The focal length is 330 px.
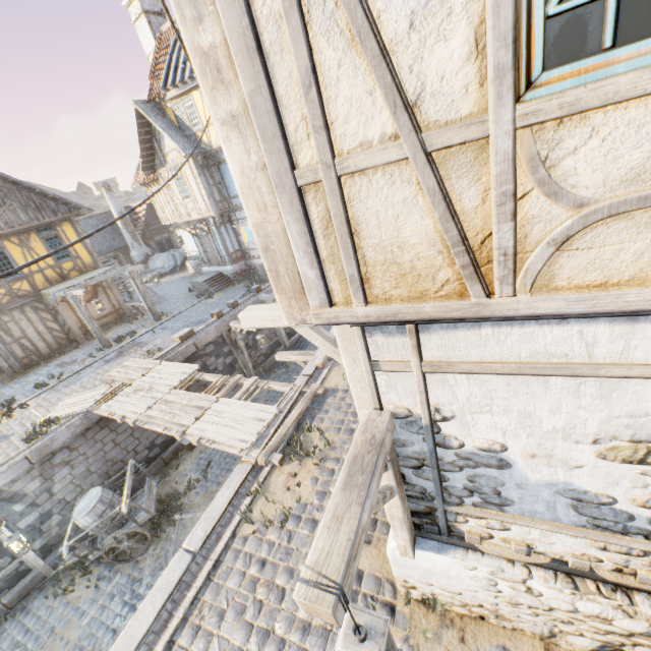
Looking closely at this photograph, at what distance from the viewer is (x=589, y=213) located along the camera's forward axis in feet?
5.19

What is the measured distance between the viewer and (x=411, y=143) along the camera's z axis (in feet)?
5.53

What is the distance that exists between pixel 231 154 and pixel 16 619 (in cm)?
1332

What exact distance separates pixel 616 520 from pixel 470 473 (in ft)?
3.73

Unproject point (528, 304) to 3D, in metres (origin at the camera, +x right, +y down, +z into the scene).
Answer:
(1.16, -0.12, 1.85)

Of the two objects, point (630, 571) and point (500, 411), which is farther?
point (630, 571)

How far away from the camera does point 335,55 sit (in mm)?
1639

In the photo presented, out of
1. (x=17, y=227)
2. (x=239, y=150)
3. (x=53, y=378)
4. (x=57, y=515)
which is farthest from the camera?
(x=17, y=227)

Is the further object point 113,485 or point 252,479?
point 113,485

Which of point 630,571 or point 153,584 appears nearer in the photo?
point 630,571

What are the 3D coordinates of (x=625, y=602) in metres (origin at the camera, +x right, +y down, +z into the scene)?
(2.68, 2.48, 2.91)

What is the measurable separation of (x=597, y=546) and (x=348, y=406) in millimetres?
5042

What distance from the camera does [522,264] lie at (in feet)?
5.93

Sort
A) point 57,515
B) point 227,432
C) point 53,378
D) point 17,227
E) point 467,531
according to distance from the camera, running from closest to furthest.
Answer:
point 467,531
point 227,432
point 57,515
point 53,378
point 17,227

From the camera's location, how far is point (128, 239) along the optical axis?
28.7m

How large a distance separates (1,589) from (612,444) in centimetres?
1413

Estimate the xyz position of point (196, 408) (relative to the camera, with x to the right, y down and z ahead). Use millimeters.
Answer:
(-3410, 2197, 8625)

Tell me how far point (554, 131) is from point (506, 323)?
1149mm

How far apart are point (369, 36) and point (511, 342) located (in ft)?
6.46

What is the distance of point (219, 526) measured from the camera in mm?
5668

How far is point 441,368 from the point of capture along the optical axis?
2539mm

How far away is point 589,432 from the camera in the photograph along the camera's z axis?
239 cm

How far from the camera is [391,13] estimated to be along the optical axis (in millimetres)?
1481
